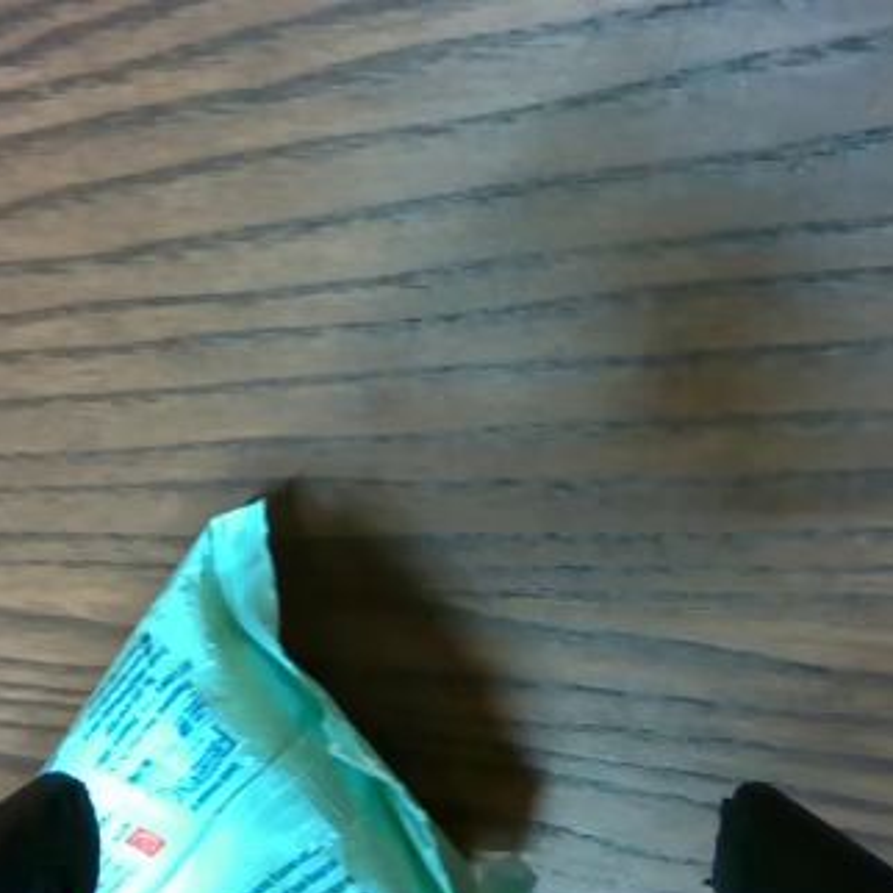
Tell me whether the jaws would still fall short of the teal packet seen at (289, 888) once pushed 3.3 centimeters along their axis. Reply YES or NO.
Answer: NO.
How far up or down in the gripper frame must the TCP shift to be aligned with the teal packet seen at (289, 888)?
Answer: Down: 2.9 centimeters.
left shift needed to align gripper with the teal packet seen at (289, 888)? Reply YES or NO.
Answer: YES.
